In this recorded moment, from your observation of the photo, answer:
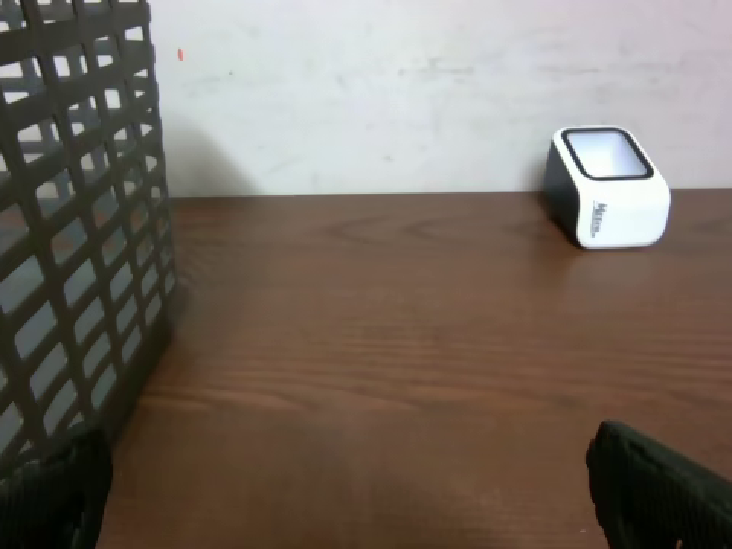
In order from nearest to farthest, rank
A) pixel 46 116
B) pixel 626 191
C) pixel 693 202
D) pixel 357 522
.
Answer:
pixel 46 116 < pixel 357 522 < pixel 626 191 < pixel 693 202

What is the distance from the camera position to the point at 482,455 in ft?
0.957

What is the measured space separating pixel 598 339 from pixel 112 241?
0.340 metres

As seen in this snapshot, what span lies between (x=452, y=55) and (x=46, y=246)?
46.1cm

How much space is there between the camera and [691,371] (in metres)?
0.350

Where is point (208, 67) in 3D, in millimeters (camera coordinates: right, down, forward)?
(-175, -229, 540)

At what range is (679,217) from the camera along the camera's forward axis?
1.810 ft

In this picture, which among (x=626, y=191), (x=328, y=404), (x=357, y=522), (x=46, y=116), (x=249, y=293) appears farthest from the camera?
(x=626, y=191)

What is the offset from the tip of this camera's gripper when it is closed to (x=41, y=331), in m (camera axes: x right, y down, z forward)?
(-0.139, -0.008, 0.118)

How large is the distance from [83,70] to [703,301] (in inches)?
18.54

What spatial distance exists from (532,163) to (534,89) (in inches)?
3.40

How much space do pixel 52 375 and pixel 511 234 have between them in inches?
17.06

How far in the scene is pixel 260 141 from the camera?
582mm

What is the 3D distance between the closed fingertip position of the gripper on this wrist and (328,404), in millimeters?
237

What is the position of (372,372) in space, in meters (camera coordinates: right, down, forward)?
(0.005, 0.069, 0.351)

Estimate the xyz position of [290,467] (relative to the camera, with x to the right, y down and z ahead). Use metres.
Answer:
(-0.044, 0.112, 0.286)

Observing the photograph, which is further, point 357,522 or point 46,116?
point 357,522

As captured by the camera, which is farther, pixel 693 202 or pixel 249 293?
pixel 693 202

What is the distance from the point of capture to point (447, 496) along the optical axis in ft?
0.885

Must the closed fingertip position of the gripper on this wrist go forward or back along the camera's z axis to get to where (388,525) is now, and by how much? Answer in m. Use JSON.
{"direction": "forward", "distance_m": 0.160}

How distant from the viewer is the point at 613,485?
0.087 m

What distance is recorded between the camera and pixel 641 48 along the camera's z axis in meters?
0.534

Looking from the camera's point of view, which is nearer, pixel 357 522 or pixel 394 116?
pixel 357 522

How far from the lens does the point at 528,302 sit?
42.0 cm

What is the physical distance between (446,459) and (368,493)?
1.98 inches

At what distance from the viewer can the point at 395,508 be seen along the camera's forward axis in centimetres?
26.4

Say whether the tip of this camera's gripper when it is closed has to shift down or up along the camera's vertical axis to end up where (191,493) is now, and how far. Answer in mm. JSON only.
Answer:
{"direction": "down", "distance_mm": 88}
